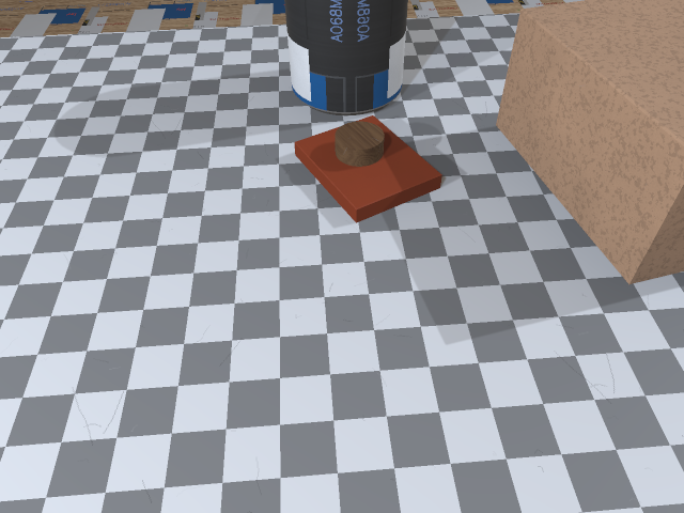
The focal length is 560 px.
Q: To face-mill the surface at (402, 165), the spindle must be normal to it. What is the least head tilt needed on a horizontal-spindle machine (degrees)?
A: 90°
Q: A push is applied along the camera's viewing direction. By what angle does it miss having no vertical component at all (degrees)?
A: 46°
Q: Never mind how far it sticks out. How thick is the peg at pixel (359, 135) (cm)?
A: 2.7 cm
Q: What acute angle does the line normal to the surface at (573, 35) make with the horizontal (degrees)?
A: 90°
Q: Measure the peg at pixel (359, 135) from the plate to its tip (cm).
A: 1.1 cm
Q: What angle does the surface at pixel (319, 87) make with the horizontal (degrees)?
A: 90°
